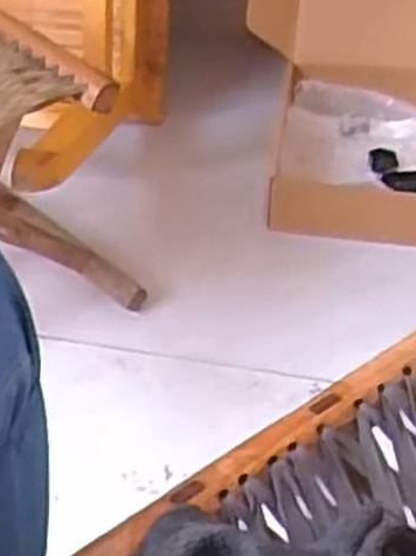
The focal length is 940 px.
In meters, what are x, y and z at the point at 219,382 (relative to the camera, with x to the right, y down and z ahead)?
(0.012, 0.115, 1.030)

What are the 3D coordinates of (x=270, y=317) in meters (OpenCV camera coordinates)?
(0.072, 0.046, 1.073)

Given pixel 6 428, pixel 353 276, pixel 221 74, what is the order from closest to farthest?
1. pixel 6 428
2. pixel 353 276
3. pixel 221 74

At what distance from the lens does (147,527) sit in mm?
506

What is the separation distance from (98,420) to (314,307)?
276mm

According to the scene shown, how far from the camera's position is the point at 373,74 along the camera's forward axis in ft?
4.266

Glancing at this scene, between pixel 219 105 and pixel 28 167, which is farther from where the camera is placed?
pixel 219 105

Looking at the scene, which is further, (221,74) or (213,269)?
(221,74)

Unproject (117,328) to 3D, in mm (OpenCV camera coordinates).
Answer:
(-102, 57, 1053)

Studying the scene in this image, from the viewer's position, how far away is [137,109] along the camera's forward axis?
4.341 ft

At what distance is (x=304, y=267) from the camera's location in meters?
1.114

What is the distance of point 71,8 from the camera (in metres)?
1.242

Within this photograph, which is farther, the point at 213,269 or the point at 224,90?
the point at 224,90

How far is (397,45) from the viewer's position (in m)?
1.288

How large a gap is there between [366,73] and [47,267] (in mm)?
540

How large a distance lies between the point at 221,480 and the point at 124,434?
1.679ft

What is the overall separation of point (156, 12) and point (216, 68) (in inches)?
4.36

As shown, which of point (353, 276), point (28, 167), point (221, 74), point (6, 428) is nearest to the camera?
point (6, 428)

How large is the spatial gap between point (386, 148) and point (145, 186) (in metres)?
0.322

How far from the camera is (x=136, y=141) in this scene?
50.60 inches

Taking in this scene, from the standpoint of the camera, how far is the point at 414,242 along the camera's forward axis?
3.663 ft

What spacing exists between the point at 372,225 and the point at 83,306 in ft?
1.175

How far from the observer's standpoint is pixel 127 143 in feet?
4.168
